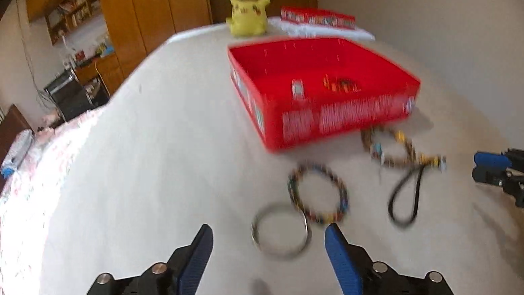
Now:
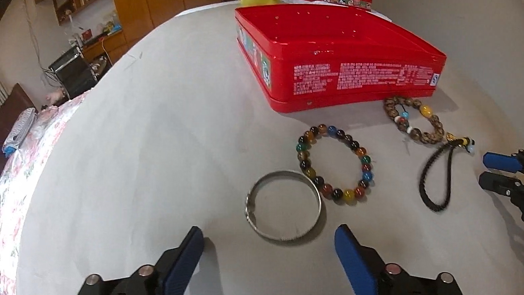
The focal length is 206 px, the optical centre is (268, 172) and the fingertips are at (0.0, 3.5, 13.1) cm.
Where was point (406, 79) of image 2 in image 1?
[381, 110]
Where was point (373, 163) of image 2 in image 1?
[349, 193]
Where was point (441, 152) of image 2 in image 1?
[410, 176]
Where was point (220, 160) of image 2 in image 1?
[225, 198]
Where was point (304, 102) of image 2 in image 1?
[292, 143]
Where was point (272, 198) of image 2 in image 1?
[270, 228]
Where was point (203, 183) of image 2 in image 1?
[214, 217]
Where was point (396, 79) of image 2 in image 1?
[372, 111]
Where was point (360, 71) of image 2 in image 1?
[339, 112]
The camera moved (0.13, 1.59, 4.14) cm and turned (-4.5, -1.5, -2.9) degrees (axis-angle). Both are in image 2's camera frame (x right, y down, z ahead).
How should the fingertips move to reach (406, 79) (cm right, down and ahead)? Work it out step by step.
In image 1: (381, 110)
Lens distortion: too large to triangulate
Depth ≈ 17.8 cm
Right of the camera ≈ 15.6 cm
Down from the camera ≈ -10.6 cm
Offset = (right, down, depth) - fingertips = (15.6, -10.6, 17.8) - (0.0, 3.5, 13.1) = (15.6, -14.1, 4.7) cm
Between the fingers? no
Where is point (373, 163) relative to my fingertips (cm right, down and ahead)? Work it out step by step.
In image 1: (349, 193)
Lens distortion: too large to triangulate
Depth ≈ 14.6 cm
Right of the camera ≈ 8.2 cm
Down from the camera ≈ -0.7 cm
Offset = (right, down, depth) - fingertips = (8.2, -0.7, 14.6) - (0.0, 3.5, 13.1) = (8.2, -4.2, 1.5) cm
Between the fingers? no
